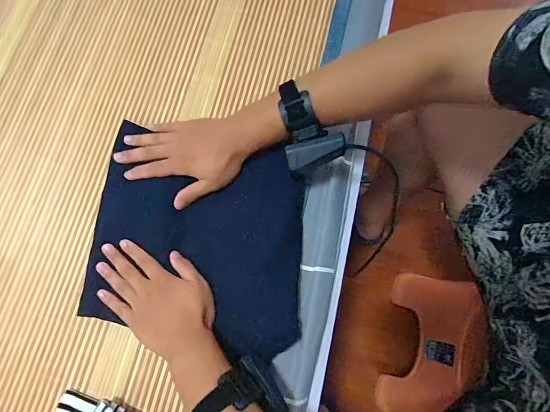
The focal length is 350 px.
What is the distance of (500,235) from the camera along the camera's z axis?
1.685 feet

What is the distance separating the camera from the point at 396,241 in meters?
0.932

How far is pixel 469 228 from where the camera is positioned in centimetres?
54.5

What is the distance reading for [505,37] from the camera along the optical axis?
313 millimetres

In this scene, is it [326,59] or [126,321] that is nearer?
[126,321]

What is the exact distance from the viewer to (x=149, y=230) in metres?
0.441

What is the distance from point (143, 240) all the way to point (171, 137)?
13.9 cm

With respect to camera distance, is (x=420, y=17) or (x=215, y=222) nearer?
(x=215, y=222)

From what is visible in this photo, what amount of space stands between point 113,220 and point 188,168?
0.120 m

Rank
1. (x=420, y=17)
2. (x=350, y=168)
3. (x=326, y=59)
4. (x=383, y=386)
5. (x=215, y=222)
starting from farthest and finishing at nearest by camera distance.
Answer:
(x=420, y=17) → (x=383, y=386) → (x=326, y=59) → (x=350, y=168) → (x=215, y=222)

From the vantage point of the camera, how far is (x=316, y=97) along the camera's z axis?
0.425m

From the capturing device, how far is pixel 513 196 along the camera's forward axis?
49.7cm

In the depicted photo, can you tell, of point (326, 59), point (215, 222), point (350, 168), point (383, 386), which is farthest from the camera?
point (383, 386)

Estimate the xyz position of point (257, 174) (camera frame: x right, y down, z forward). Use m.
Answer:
(-0.024, -0.041, 0.463)

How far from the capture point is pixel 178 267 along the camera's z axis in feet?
1.377

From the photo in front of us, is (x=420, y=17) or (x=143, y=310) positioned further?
(x=420, y=17)

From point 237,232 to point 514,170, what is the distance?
0.368m

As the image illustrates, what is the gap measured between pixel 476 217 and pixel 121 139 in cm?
50.5

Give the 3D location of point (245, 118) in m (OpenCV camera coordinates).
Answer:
(-0.037, -0.107, 0.428)

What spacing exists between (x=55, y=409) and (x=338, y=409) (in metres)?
0.624

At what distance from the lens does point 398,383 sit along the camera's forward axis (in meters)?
0.780

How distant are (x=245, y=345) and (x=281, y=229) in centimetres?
15.3

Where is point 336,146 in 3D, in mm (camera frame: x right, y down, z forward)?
(69, -69, 413)
